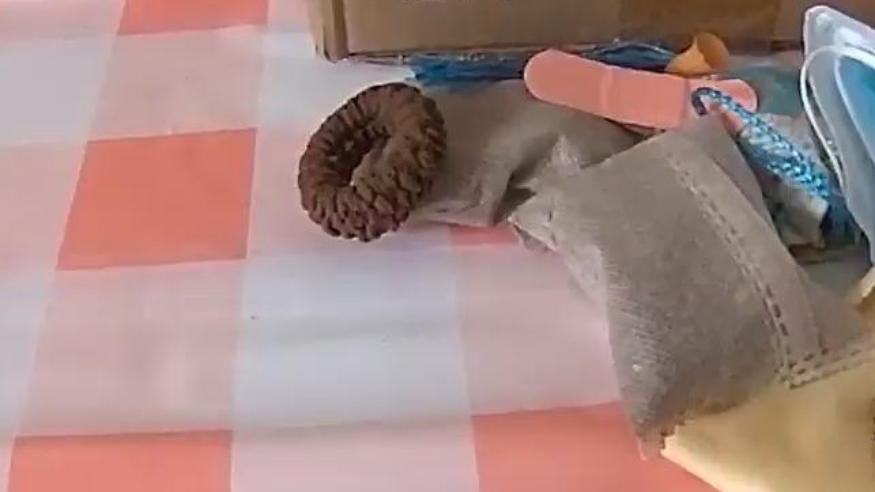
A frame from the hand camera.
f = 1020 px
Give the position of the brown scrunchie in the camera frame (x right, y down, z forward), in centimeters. (-1.6, -2.8, 25.6)
